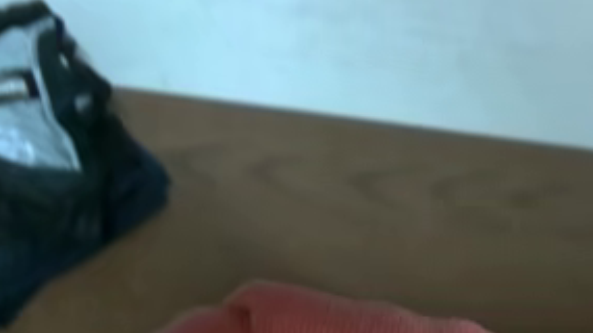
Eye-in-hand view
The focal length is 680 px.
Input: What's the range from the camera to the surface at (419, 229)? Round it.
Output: 0.73 metres
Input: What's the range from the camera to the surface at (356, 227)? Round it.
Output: 0.72 metres
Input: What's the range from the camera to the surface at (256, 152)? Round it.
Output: 0.77 metres
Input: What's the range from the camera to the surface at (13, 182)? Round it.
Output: 0.58 metres
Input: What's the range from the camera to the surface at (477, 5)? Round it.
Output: 0.70 metres
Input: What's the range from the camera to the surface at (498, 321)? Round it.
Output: 0.67 metres
